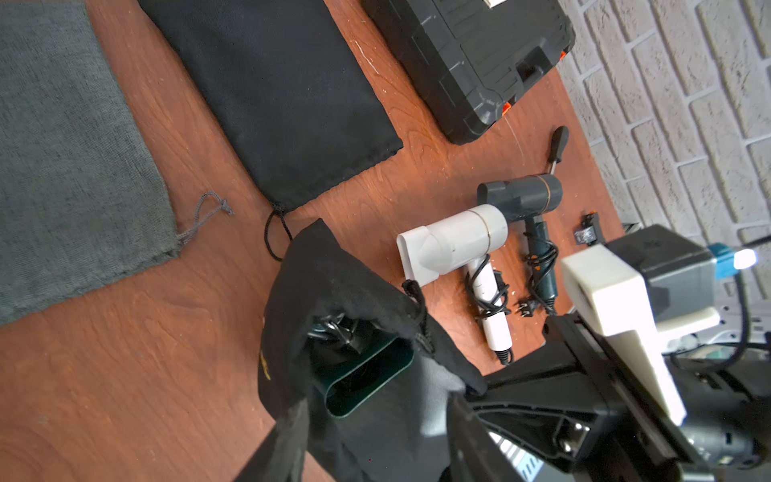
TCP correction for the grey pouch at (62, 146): left 27.4cm, then up 5.7cm
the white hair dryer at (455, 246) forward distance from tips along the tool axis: 23.7cm
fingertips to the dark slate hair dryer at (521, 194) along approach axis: 33.9cm
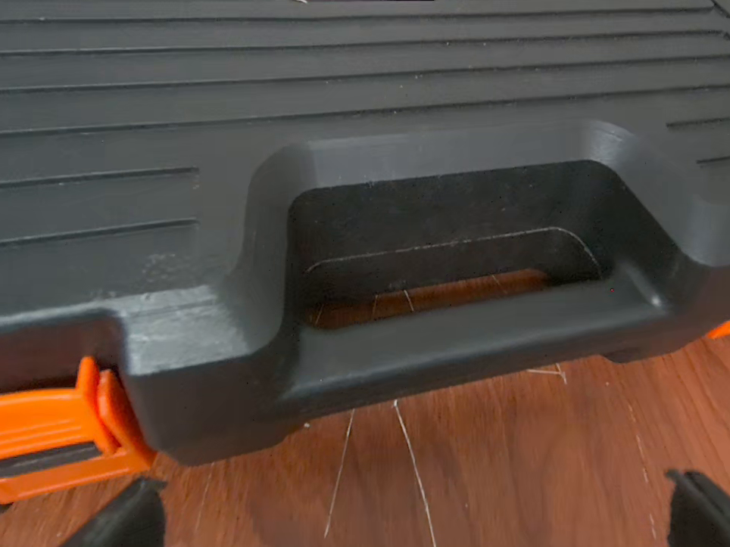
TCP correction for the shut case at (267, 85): left 4.5cm, then up 5.4cm
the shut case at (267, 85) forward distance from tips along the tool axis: 8.4cm
